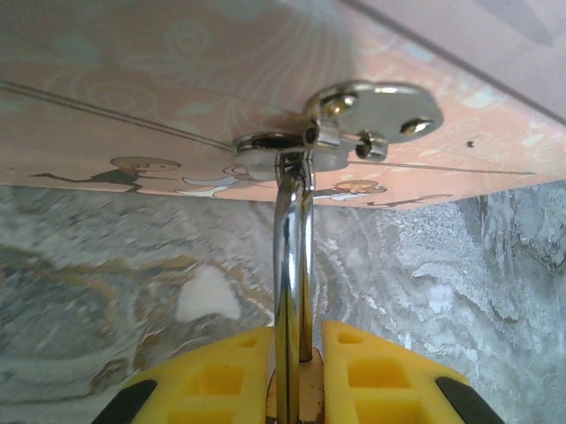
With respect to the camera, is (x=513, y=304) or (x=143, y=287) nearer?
(x=143, y=287)

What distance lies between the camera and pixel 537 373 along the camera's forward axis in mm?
241

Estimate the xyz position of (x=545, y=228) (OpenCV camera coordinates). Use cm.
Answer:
(21.8, 1.3, 29.0)

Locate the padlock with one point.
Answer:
(294, 273)

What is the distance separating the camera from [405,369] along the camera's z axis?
66 mm

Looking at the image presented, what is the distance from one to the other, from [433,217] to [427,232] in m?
0.011

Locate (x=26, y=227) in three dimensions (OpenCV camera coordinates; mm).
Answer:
(-66, 4, 87)

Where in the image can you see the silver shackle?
[292,203]

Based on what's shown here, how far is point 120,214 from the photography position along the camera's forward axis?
0.100 meters

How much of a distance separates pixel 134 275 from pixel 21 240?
2.9 centimetres

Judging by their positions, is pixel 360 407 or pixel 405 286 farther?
pixel 405 286

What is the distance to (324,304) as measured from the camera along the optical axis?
0.139 metres

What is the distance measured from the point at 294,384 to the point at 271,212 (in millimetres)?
72

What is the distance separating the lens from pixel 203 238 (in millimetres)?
114

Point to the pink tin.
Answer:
(158, 79)

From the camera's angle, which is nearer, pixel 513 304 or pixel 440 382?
pixel 440 382

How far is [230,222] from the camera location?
0.394 ft

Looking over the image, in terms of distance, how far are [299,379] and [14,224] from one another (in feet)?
0.257

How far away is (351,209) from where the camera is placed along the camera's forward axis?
0.156 m

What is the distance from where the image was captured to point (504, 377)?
213 mm
